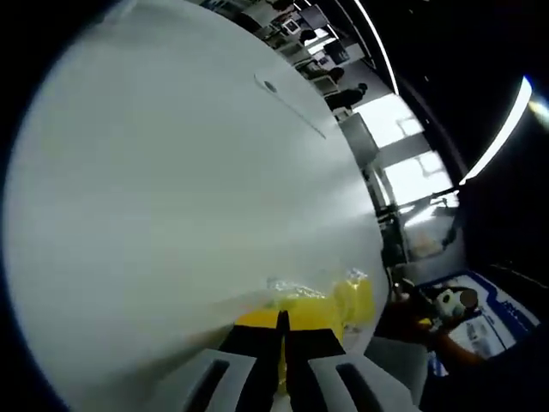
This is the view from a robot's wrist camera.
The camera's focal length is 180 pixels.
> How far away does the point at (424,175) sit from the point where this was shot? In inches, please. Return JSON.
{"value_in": 132.7}
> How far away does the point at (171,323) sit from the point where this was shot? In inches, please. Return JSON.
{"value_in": 3.3}
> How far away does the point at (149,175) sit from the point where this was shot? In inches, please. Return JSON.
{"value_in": 3.9}
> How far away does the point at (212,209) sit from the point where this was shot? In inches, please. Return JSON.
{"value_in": 5.4}
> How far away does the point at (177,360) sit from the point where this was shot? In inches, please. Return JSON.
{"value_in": 3.0}
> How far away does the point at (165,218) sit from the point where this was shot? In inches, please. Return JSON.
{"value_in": 4.1}
